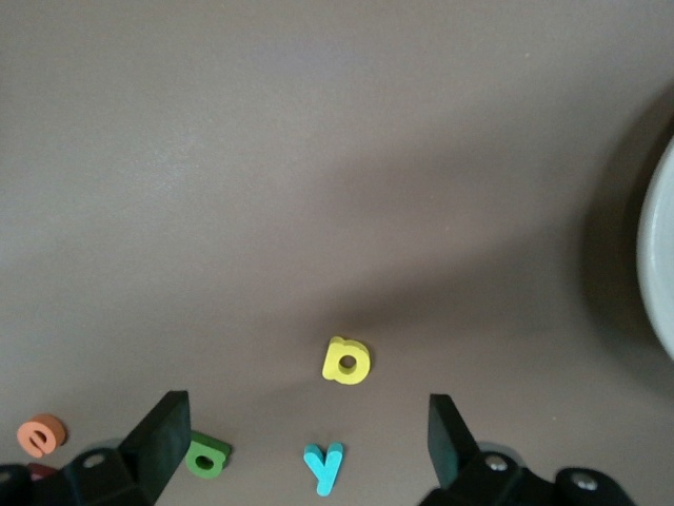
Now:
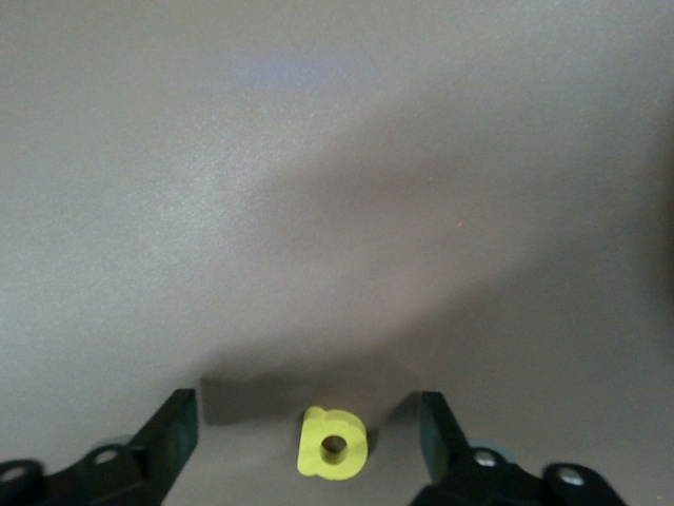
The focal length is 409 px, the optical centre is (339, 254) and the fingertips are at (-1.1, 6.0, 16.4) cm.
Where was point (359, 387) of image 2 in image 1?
[368, 325]
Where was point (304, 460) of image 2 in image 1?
[327, 369]
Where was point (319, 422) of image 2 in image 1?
[339, 346]
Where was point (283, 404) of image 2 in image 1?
[316, 332]
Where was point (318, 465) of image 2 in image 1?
[336, 373]
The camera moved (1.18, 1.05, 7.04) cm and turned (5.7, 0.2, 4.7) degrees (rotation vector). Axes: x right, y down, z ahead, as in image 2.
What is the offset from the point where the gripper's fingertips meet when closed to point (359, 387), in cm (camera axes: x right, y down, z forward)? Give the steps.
Same point in image 1: (368, 325)
Lens distortion: small
Corrected for the turn = (368, 325) rotated by (-5.7, -0.2, -4.7) degrees = (375, 365)
Parallax in y = 365 - 387 = -22 px
Pixels from centre = 365 - 254 = 111 px
Depth = (focal length × move down - pixels from centre × move ahead) / parallax = (409 × 1.05 - 111 × 7.04) / (-22) = (429.45 - 781.44) / (-22) = -351.99 / (-22) = 16.0 cm
Right of the camera = (x - centre x) × depth / focal length = (359 - 339) × 16.0 / 409 = 0.8 cm
Down from the camera = (y - centre y) × depth / focal length = (387 - 254) × 16.0 / 409 = 5.2 cm
Offset = (right, down, depth) - fingertips = (0.8, 5.2, 16.0) - (-1.1, 6.0, 16.4) = (1.9, -0.8, -0.4) cm
Is that point where the fingertips would close? yes
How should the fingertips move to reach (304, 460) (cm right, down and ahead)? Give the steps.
Same point in image 1: (327, 369)
Lens distortion: small
Corrected for the turn = (327, 369) rotated by (-5.7, -0.2, -4.7) degrees = (337, 415)
Parallax in y = 415 - 460 = -45 px
Pixels from centre = 415 - 254 = 161 px
Depth = (focal length × move down - pixels from centre × move ahead) / parallax = (409 × 1.05 - 161 × 7.04) / (-45) = (429.45 - 1133.44) / (-45) = -703.99 / (-45) = 15.6 cm
Right of the camera = (x - centre x) × depth / focal length = (304 - 339) × 15.6 / 409 = -1.3 cm
Down from the camera = (y - centre y) × depth / focal length = (460 - 254) × 15.6 / 409 = 7.9 cm
Offset = (right, down, depth) - fingertips = (-1.3, 7.9, 15.6) - (-1.1, 6.0, 16.4) = (-0.2, 1.9, -0.8) cm
Is that point where the fingertips would close? no
